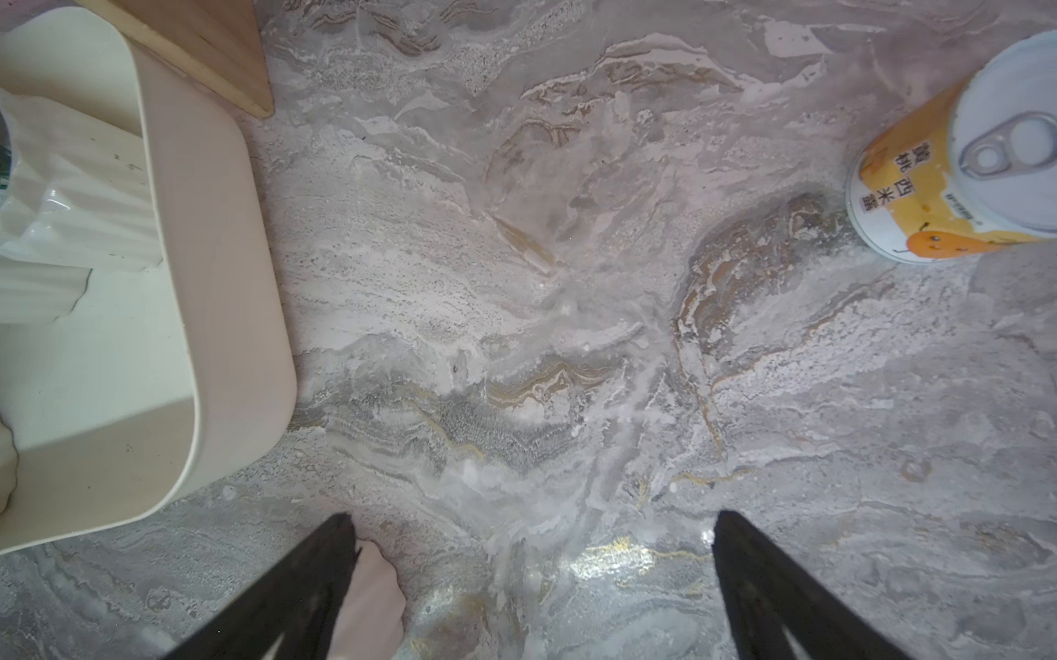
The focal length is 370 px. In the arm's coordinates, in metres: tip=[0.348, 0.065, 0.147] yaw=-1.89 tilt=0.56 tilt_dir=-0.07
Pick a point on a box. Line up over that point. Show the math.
Box: at (228, 285)
Spot straight below the gripper: (565, 431)
Gap right in the picture ≈ -0.186 m
Gap up in the picture ≈ 0.079 m
Picture right, in the arm's axes = (cos(yaw), sin(yaw)) = (cos(-1.89), sin(-1.89)) = (-0.314, -0.949)
Picture up, in the arm's axes = (-sin(yaw), cos(yaw)) = (0.949, -0.314)
Move = gap right * picture right + gap up * picture up = -0.186 * (-0.314, -0.949) + 0.079 * (0.949, -0.314) = (0.133, 0.152) m
Goal = tip + move = (0.348, 0.065) + (0.133, 0.152) = (0.481, 0.217) m
Distance to move = sqrt(0.133^2 + 0.152^2) = 0.202 m
Lined up before moving (within 0.02 m)? 0.202 >= 0.02, so no
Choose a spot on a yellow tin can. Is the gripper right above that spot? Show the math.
Yellow tin can: at (925, 188)
Spot straight below the gripper: (565, 431)
Gap right in the picture ≈ 0.162 m
Gap up in the picture ≈ 0.112 m
Picture right, in the arm's axes = (cos(yaw), sin(yaw)) = (cos(-1.89), sin(-1.89)) = (-0.314, -0.949)
Picture up, in the arm's axes = (-sin(yaw), cos(yaw)) = (0.949, -0.314)
Move = gap right * picture right + gap up * picture up = 0.162 * (-0.314, -0.949) + 0.112 * (0.949, -0.314) = (0.055, -0.189) m
Goal = tip + move = (0.348, 0.065) + (0.055, -0.189) = (0.403, -0.124) m
Distance to move = sqrt(0.055^2 + (-0.189)^2) = 0.197 m
Lined up (within 0.02 m)? 0.197 >= 0.02, so no
